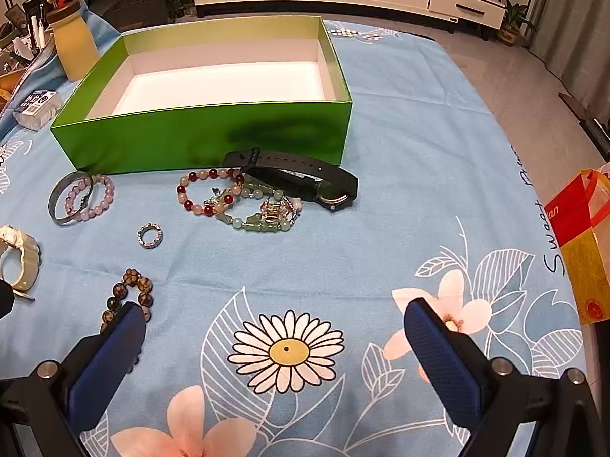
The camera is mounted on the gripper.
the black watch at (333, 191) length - 11.0 centimetres
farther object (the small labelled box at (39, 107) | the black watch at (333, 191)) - the small labelled box
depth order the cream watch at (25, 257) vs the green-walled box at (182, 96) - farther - the green-walled box
